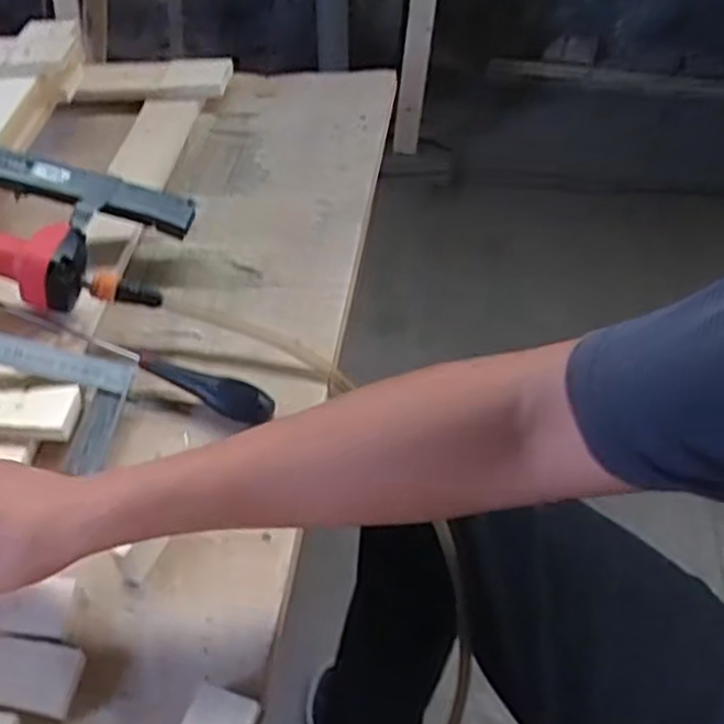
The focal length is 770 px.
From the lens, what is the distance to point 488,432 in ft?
1.365

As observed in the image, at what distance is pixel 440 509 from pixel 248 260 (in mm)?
431

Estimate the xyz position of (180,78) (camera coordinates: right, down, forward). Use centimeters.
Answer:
(-24.4, -37.6, 103.8)

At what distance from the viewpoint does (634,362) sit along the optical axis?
357 mm

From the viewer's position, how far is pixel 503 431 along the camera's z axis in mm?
414

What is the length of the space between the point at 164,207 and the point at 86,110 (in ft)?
1.171

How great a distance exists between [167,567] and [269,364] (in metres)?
0.209

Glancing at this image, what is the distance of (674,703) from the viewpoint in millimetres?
538

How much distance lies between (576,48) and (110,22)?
1518 mm

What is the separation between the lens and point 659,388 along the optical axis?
0.347m

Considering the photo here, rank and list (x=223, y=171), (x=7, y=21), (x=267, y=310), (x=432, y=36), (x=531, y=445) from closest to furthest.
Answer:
(x=531, y=445)
(x=267, y=310)
(x=223, y=171)
(x=432, y=36)
(x=7, y=21)

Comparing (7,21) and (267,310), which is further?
(7,21)

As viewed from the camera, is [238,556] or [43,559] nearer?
[43,559]

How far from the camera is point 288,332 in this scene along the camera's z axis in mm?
694

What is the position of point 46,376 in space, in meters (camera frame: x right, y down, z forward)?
(-0.272, 0.012, 0.643)

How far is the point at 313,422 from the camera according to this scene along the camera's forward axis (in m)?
0.440

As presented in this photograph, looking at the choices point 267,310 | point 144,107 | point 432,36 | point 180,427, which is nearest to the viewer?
point 180,427

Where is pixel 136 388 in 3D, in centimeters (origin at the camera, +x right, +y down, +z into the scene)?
(-20.2, 2.4, 67.3)

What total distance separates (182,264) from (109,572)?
367 millimetres

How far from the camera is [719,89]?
1.881m

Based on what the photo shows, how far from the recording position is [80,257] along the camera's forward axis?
68.8cm

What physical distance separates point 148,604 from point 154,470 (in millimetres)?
143

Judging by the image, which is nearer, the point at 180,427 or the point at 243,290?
the point at 180,427
